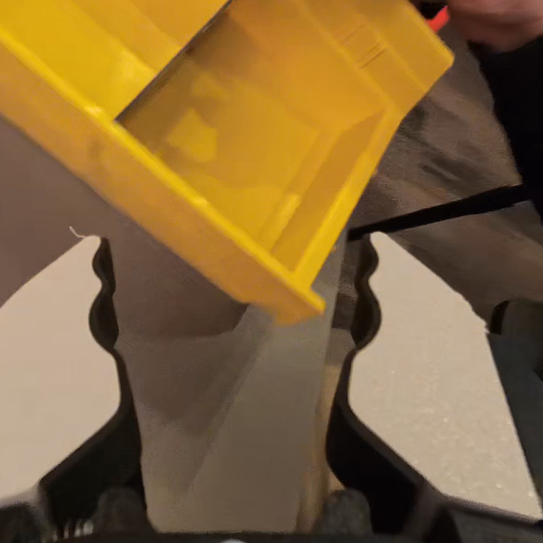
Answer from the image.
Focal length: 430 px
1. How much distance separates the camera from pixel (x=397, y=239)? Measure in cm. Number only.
140.2
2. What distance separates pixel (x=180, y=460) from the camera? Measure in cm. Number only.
27.2
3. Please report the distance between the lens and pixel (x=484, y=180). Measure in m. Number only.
1.702
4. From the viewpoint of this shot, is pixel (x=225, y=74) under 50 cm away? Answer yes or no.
yes
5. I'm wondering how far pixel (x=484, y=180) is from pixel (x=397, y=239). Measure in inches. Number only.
21.8
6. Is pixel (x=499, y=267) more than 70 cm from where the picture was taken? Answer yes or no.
yes
